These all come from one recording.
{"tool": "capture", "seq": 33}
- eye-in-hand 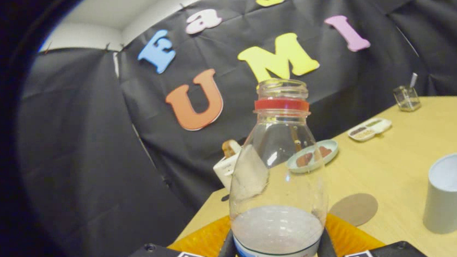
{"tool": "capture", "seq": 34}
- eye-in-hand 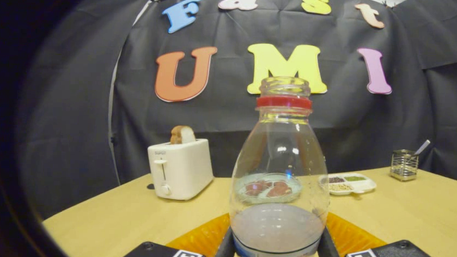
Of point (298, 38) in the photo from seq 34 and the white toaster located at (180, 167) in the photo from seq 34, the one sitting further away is point (298, 38) in the photo from seq 34.
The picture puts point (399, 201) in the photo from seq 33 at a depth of 15.7 centimeters.
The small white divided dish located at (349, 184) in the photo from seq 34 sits 36.6 centimeters from the camera.
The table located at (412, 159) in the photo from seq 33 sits 21.5 centimeters from the camera.
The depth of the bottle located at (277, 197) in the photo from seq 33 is 7.8 centimeters.
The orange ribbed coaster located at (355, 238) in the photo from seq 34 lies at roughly 6.7 centimeters from the camera.
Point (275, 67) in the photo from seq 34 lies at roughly 71.4 centimeters from the camera.
